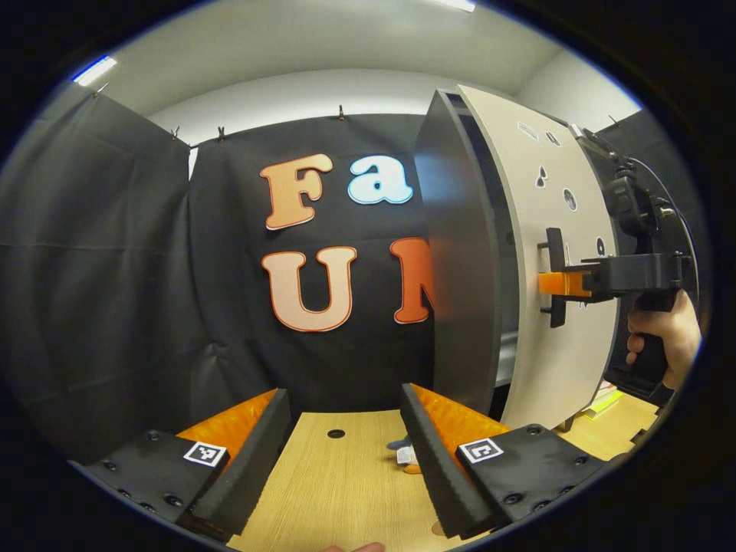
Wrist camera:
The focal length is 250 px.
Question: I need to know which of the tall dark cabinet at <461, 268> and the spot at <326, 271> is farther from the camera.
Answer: The spot at <326, 271>, I'd say.

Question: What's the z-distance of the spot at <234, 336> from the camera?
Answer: The depth is 82.6 centimetres.

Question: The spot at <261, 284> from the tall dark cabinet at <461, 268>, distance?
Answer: Just about 68.5 centimetres.

